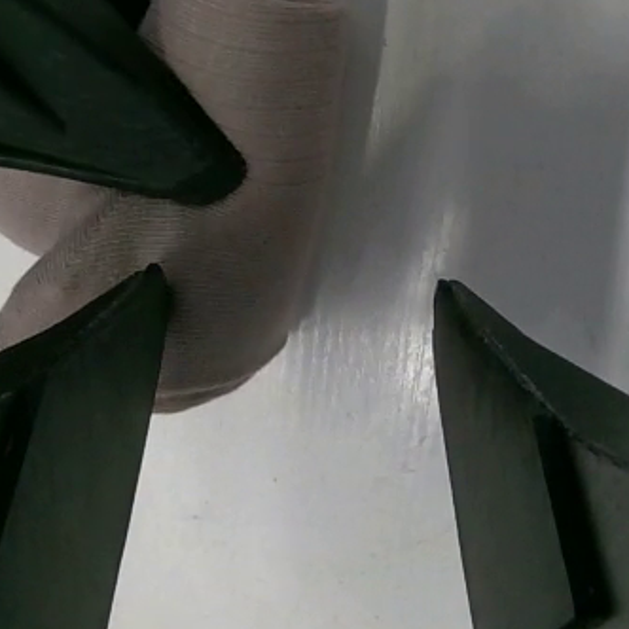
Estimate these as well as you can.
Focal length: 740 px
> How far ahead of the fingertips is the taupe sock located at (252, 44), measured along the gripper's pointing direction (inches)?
1.3 inches.
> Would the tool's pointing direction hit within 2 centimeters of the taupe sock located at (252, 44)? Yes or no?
No.
